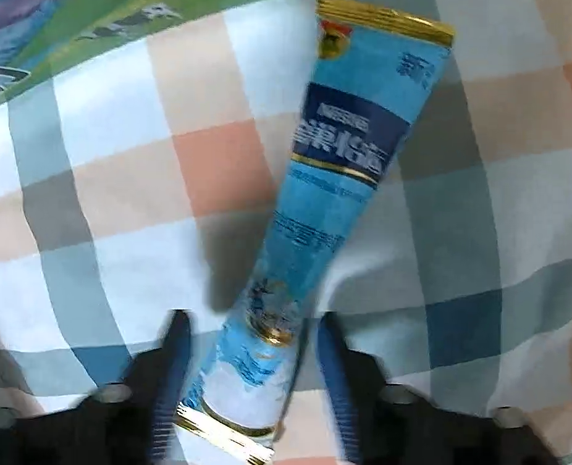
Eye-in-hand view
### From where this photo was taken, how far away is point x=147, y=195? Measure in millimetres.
123

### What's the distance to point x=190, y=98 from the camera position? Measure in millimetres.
114

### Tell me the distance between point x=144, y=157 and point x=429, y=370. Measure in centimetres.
12.7

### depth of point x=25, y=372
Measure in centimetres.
14.6

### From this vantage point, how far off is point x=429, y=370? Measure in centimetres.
12.9

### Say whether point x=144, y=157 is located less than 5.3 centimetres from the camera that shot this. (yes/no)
No.

